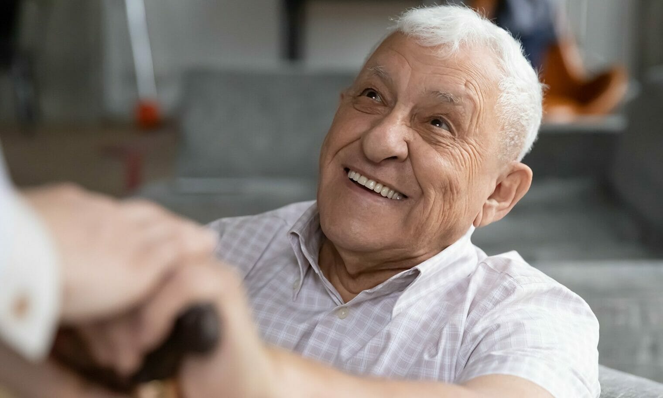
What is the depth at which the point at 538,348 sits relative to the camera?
1010 millimetres

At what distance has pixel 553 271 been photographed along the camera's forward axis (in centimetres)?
163

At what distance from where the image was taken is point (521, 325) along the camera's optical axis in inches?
41.6

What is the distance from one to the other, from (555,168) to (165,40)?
495 cm

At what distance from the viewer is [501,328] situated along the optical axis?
1069 mm

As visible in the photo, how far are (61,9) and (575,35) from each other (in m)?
5.02

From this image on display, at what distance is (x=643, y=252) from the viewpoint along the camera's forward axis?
100 inches

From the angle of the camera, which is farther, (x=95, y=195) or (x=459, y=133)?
(x=459, y=133)

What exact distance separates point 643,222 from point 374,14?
15.3 ft

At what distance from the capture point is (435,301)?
1.24 metres

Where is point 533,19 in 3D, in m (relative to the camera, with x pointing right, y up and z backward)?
(1.34, 1.19, -4.59)

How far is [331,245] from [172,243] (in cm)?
98

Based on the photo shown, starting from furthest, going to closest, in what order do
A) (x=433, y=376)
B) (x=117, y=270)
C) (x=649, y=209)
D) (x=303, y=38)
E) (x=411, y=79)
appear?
(x=303, y=38)
(x=649, y=209)
(x=411, y=79)
(x=433, y=376)
(x=117, y=270)

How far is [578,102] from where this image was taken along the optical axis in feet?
14.9

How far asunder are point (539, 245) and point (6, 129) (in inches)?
220

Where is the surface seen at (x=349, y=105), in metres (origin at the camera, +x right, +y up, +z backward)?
(0.04, 0.19, -1.43)

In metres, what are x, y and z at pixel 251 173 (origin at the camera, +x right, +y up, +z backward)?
(-0.37, 0.12, -3.21)

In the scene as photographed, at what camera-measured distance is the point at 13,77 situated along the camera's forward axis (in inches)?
243

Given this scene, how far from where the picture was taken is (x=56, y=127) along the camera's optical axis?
6.75 metres

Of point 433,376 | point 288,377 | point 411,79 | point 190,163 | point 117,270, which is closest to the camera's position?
point 117,270

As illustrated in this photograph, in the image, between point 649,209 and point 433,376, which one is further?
point 649,209

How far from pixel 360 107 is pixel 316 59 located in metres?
5.71
